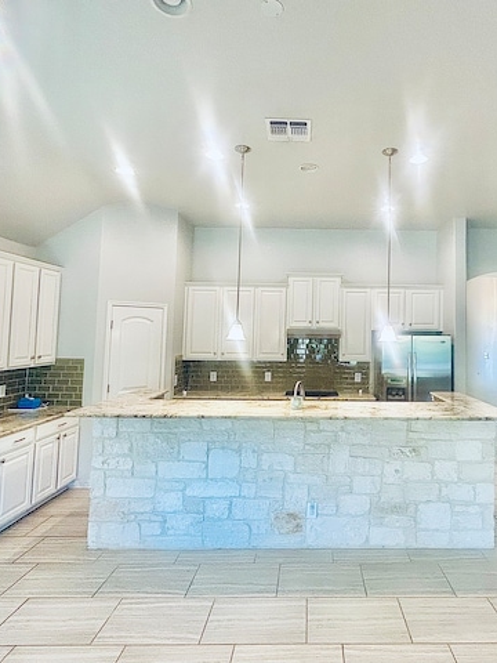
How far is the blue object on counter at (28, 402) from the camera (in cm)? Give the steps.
Endpoints: (16, 402), (42, 403)
Physical size ≈ 28.0 cm
Apparent size = √((42 − 16)² + (403 − 402)²) = 26 px
Focal length ≈ 440 px
Distance from the camera = focal length × physical size / apparent size = 440 × 28.0 / 26 = 473.8 cm
